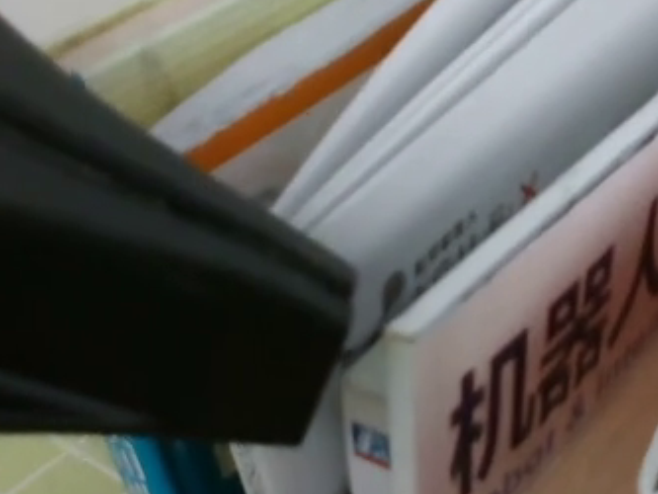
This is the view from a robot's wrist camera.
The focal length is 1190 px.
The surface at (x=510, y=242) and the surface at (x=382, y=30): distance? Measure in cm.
~12.3 cm
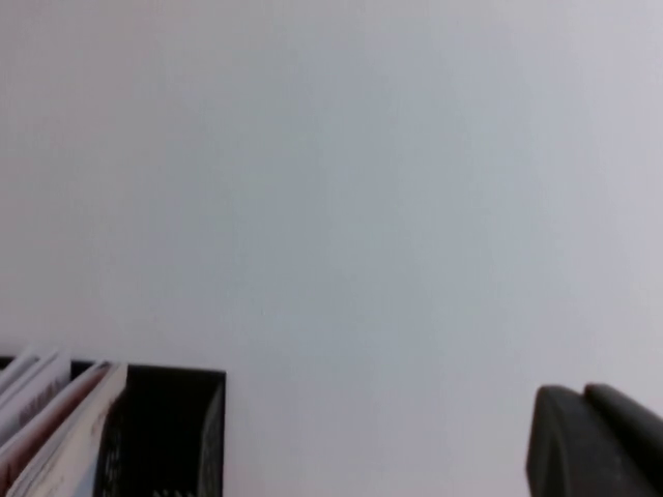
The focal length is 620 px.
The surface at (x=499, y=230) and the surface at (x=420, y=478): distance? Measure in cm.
~23.6 cm
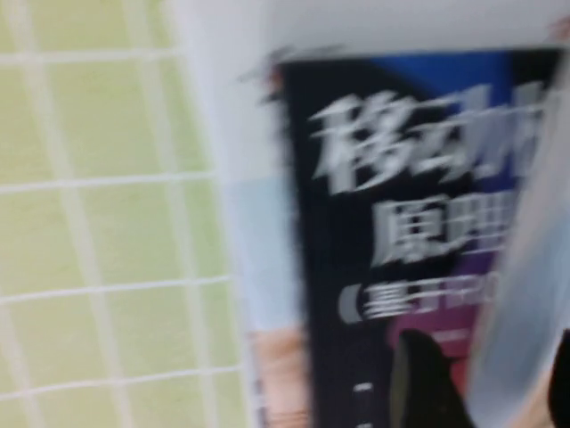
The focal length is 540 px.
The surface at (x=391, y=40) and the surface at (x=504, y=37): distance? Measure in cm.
~3.6 cm
